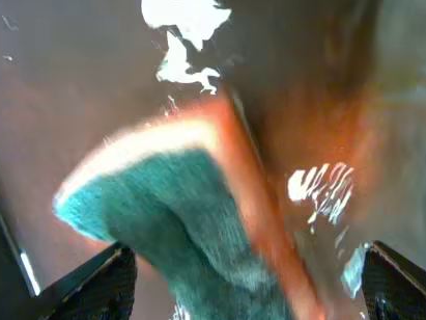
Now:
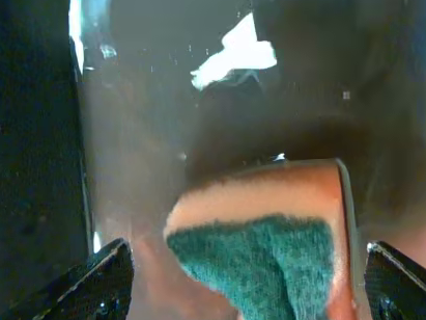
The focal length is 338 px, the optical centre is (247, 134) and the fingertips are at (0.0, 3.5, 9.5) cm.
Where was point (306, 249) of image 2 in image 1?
[188, 182]
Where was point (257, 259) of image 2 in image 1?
[143, 205]
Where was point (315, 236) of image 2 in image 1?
[195, 165]
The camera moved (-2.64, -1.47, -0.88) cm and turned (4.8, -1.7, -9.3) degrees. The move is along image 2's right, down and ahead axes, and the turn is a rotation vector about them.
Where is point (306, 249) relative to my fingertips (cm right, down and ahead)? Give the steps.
Same point in image 1: (188, 182)
Lens distortion: small
Without the rotation = (188, 182) rotated by (-4.8, 1.7, 9.3) degrees = (188, 201)
Parallax in x = 188 - 306 = -118 px
Pixels from centre = 188 - 247 = -59 px
Depth = (focal length * move right - pixels from centre * move ahead) / parallax = (338 * (-2.64) - (-59) * (-0.88)) / (-118) = (-892.32 - 51.92) / (-118) = -944.24 / (-118) = 8.0 cm
Right of the camera = (x - centre x) * depth / focal length = (306 - 247) * 8.0 / 338 = 1.4 cm
Down from the camera = (y - centre y) * depth / focal length = (249 - 134) * 8.0 / 338 = 2.7 cm
Offset = (right, down, depth) - fingertips = (1.4, 2.7, 8.0) - (0.0, 3.5, 9.5) = (1.4, -0.8, -1.5) cm
Is that point where the fingertips would close? maybe
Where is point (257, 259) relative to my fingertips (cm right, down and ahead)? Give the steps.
Same point in image 1: (143, 205)
Lens distortion: small
Without the rotation = (143, 205) rotated by (-4.8, 1.7, 9.3) degrees = (139, 217)
Parallax in x = 139 - 257 = -118 px
Pixels from centre = 139 - 247 = -108 px
Depth = (focal length * move right - pixels from centre * move ahead) / parallax = (338 * (-2.64) - (-108) * (-0.88)) / (-118) = (-892.32 - 95.04) / (-118) = -987.36 / (-118) = 8.4 cm
Right of the camera = (x - centre x) * depth / focal length = (257 - 247) * 8.4 / 338 = 0.2 cm
Down from the camera = (y - centre y) * depth / focal length = (259 - 134) * 8.4 / 338 = 3.1 cm
Offset = (right, down, depth) - fingertips = (0.2, 3.1, 8.4) - (0.0, 3.5, 9.5) = (0.2, -0.4, -1.1) cm
Is that point where the fingertips would close? yes
